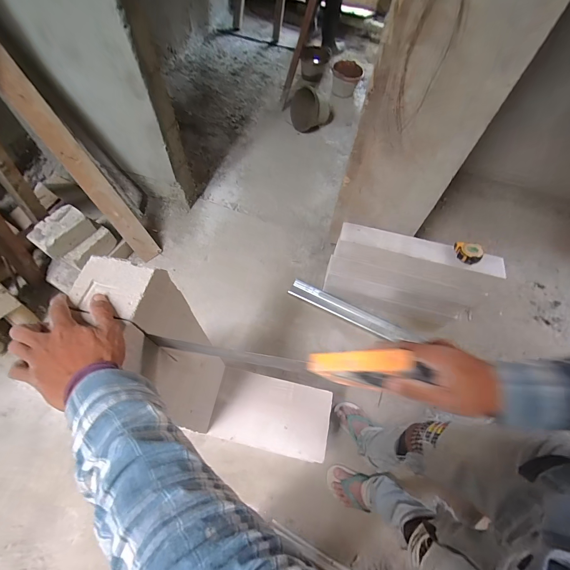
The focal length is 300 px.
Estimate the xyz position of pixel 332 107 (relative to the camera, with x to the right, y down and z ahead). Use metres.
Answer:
(0.336, -1.258, 2.110)

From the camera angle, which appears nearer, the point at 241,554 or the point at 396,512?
the point at 241,554

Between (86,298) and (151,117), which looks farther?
(151,117)

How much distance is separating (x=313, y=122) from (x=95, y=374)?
2121 millimetres

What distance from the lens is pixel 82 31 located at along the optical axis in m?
0.943

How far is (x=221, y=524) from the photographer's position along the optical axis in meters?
0.182

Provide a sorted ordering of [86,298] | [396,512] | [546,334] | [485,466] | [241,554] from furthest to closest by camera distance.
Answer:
[546,334] → [396,512] → [485,466] → [86,298] → [241,554]

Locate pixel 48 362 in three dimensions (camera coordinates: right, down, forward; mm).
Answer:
(-254, 83, 319)

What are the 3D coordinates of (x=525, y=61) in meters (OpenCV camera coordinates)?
(0.553, -0.514, 0.683)

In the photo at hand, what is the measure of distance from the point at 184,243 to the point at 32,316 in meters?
0.706

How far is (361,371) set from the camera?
320 mm

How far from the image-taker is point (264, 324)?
146.0cm

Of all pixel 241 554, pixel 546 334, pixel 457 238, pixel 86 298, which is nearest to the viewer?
pixel 241 554

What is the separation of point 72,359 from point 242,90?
243.6 cm

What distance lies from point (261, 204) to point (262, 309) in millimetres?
635

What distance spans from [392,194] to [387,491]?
1.011 meters

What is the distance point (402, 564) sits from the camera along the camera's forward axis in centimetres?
97.7

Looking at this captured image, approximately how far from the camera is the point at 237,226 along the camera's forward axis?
161.9 centimetres

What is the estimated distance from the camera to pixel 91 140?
4.442 feet

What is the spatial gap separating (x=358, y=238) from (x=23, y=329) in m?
0.971

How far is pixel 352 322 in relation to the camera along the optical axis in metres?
1.364

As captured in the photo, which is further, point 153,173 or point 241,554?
point 153,173

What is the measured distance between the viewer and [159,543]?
16.5cm
